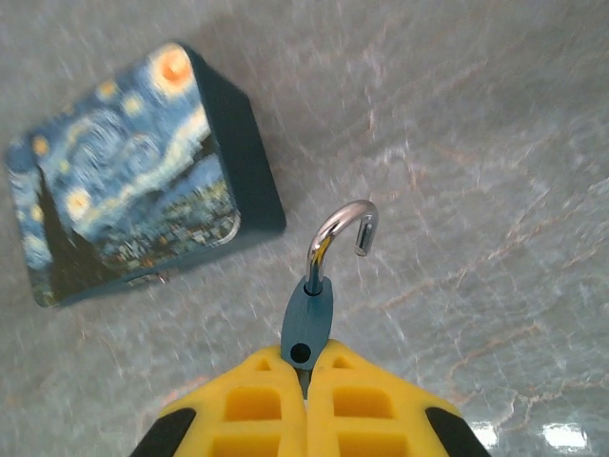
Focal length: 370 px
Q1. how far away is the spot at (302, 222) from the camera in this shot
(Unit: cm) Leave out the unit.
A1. 27.4

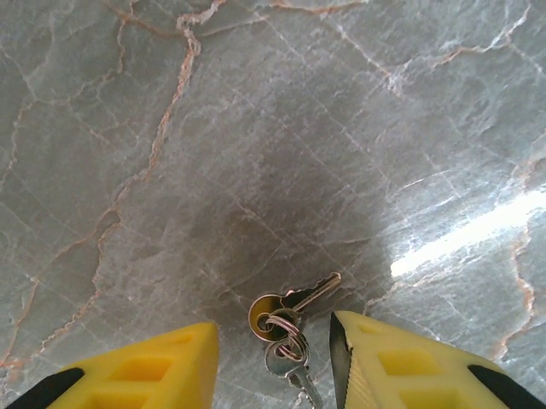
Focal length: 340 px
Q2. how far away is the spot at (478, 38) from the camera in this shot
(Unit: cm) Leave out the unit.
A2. 8.0

